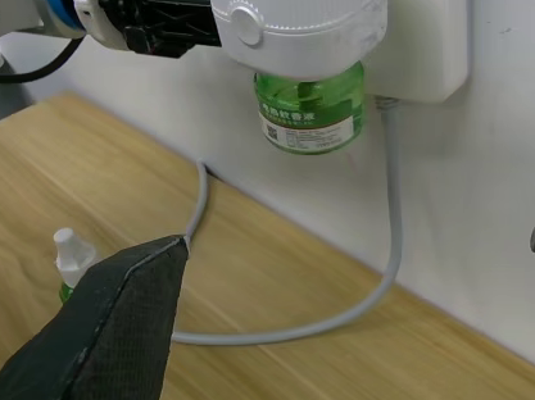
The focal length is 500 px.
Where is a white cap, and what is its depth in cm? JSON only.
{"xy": [78, 260], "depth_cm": 34.8}
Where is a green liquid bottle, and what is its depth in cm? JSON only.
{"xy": [314, 118], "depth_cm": 20.0}
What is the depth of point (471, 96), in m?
0.26
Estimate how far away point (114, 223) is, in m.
0.48
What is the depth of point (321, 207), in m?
0.42
